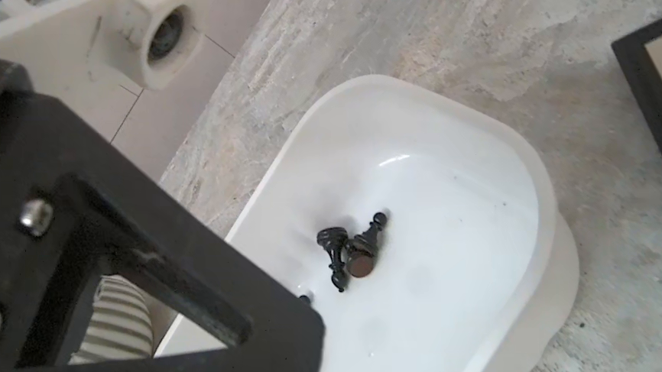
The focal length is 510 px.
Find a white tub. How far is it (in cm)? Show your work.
Location: (439, 329)
Opposite edges: (253, 194), (528, 371)
Size in the image = sqrt((528 - 253)^2 + (371 - 194)^2) = 327 px
Real size ≈ 16.5 cm
Distance from the camera = focal length * real size / size in the image = 510 * 16.5 / 327 = 25.7 cm
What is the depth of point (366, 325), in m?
0.293
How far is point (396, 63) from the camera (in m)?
0.371
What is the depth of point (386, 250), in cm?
30.4
